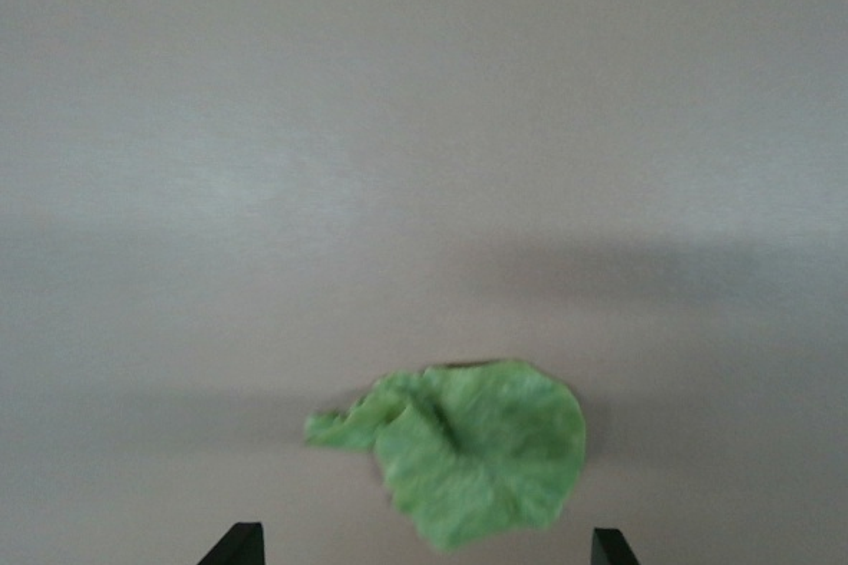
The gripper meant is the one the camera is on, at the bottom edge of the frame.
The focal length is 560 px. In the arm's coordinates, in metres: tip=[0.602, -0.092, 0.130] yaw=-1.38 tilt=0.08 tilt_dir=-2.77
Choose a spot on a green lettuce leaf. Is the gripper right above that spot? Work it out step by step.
Green lettuce leaf: at (477, 445)
Spot straight below the gripper: (440, 416)
Gap right in the picture ≈ 0.020 m
Gap up in the picture ≈ -0.017 m
Picture right, in the arm's axes = (cos(yaw), sin(yaw)) = (cos(-1.38), sin(-1.38)) = (0.190, -0.982)
Picture up, in the arm's axes = (-sin(yaw), cos(yaw)) = (0.982, 0.190)
Move = gap right * picture right + gap up * picture up = 0.020 * (0.190, -0.982) + (-0.017) * (0.982, 0.190) = (-0.013, -0.023) m
New position = tip + move = (0.602, -0.092) + (-0.013, -0.023) = (0.589, -0.115) m
Length of the move = sqrt((-0.013)^2 + (-0.023)^2) = 0.026 m
Lined up (within 0.02 m)? 0.026 >= 0.02, so no
